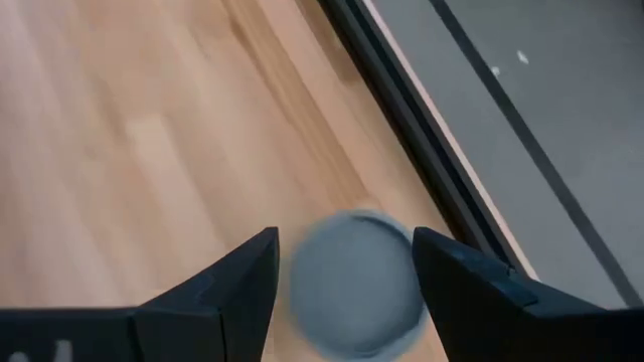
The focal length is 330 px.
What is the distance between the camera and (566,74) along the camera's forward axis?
1496mm

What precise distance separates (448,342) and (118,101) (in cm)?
21.2

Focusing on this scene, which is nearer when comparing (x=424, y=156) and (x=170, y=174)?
(x=170, y=174)

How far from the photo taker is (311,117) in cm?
22.0

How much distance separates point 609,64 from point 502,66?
2.058ft

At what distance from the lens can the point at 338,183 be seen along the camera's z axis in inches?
8.36

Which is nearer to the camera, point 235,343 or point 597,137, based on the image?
point 235,343

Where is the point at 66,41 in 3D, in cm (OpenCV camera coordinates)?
(-15.6, -8.7, 19.9)

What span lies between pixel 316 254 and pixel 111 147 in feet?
0.447

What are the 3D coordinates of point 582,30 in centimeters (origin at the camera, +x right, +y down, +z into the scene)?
(131.0, -76.0, 160.7)

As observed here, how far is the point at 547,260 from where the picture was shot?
122.0 centimetres

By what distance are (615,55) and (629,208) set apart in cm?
79.8

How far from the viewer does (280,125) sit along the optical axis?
214 millimetres

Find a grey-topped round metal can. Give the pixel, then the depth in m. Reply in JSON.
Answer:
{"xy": [354, 285], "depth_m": 0.148}

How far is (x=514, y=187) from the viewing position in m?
1.281

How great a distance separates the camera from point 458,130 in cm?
129.1

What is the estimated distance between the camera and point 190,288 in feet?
0.210

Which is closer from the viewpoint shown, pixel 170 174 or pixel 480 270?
pixel 480 270
